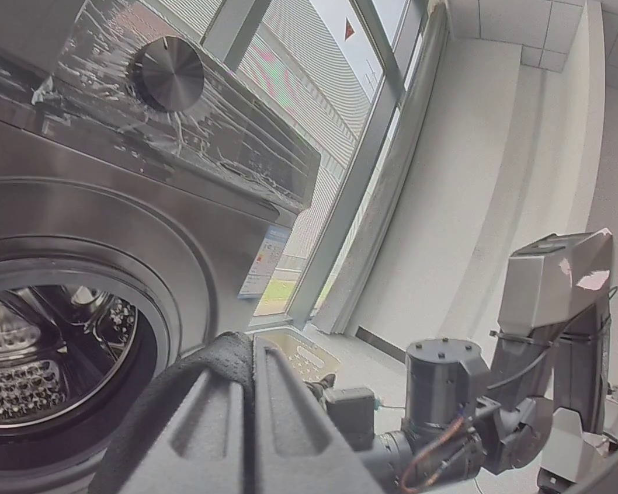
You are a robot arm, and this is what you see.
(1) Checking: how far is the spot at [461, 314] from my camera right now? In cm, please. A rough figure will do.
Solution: 236 cm
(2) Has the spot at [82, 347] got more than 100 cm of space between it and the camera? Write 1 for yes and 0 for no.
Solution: 0
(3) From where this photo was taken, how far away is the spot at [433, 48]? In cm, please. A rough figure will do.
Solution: 211 cm
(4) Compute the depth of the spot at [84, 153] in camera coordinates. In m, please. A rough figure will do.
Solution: 0.17 m
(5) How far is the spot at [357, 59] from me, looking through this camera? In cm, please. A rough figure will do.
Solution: 167 cm
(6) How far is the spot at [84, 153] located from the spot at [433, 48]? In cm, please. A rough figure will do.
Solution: 274 cm
